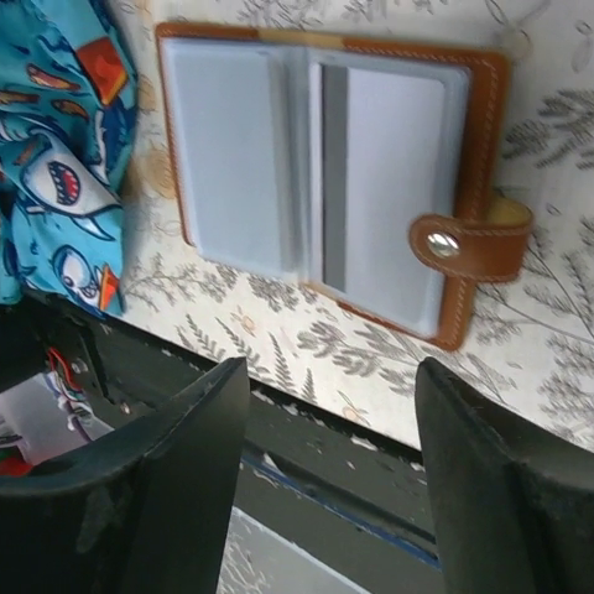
The separation between the fingertips and the card holder located at x=333, y=130 measures 8.8cm.
Taken left-right from the claw, the grey card strip located at x=337, y=74 is located 0.2cm right.
Along where the gripper points, the separation between its tips and the grey card strip located at x=337, y=74 is 9.2cm.
